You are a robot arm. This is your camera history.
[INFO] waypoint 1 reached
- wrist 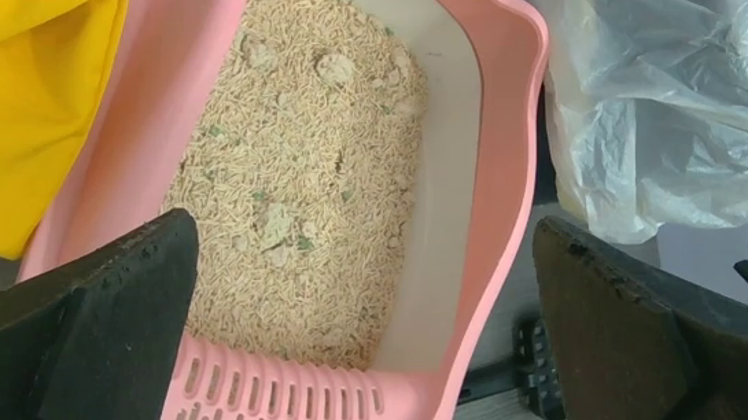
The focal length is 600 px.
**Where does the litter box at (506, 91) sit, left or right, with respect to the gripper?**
Right.

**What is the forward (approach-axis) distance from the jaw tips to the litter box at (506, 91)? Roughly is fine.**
233 mm.

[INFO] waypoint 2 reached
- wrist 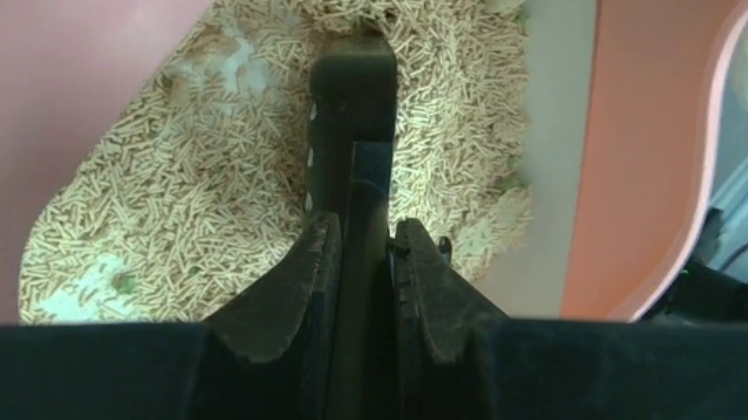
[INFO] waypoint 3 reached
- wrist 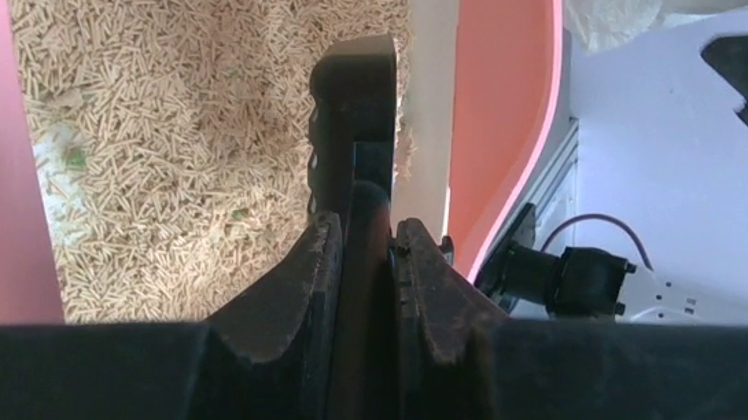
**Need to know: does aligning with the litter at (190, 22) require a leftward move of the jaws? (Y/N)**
Y.

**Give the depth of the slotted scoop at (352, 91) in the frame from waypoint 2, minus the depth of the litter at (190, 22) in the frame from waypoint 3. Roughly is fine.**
-94 mm.

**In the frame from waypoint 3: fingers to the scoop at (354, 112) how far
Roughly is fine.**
40 mm.

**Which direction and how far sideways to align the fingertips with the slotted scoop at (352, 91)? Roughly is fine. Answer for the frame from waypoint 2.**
4 mm to the left.

